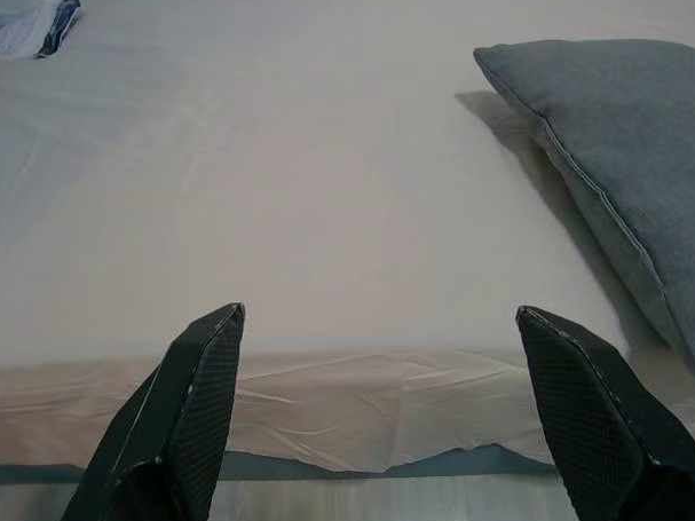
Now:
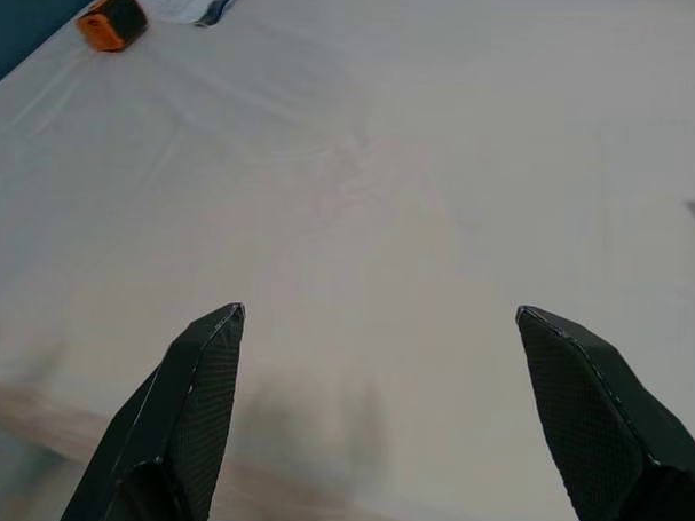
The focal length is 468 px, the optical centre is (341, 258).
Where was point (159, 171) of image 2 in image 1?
[27, 177]
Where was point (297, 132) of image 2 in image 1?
[145, 117]
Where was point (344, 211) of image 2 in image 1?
[194, 162]
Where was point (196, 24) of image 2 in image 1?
[36, 56]
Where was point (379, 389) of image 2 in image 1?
[243, 272]
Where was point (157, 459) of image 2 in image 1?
on the gripper
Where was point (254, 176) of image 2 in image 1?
[114, 158]
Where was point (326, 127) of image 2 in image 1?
[170, 107]
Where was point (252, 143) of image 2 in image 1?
[108, 135]
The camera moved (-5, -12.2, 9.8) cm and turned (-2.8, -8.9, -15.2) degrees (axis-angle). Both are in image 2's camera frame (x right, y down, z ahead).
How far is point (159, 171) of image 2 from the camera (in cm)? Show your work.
In image 1: (27, 177)
Lens distortion: small
Without the rotation = (27, 177) rotated by (2.8, 8.9, 15.2) degrees = (151, 96)
Parallax in y = 96 - 171 = -75 px
Pixels from centre = 96 - 258 = -162 px
Depth = (focal length × move down - pixels from centre × move ahead) / parallax = (468 × (-12.2) - (-162) × 9.8) / (-75) = (-5709.6 - (-1587.6)) / (-75) = -4122 / (-75) = 55.0 cm
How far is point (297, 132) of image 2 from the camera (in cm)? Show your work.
In image 1: (145, 117)
Lens distortion: small
Without the rotation = (145, 117) rotated by (2.8, 8.9, 15.2) degrees = (267, 63)
Parallax in y = 63 - 132 = -69 px
Pixels from centre = 63 - 258 = -195 px
Depth = (focal length × move down - pixels from centre × move ahead) / parallax = (468 × (-12.2) - (-195) × 9.8) / (-69) = (-5709.6 - (-1911)) / (-69) = -3798.6 / (-69) = 55.1 cm
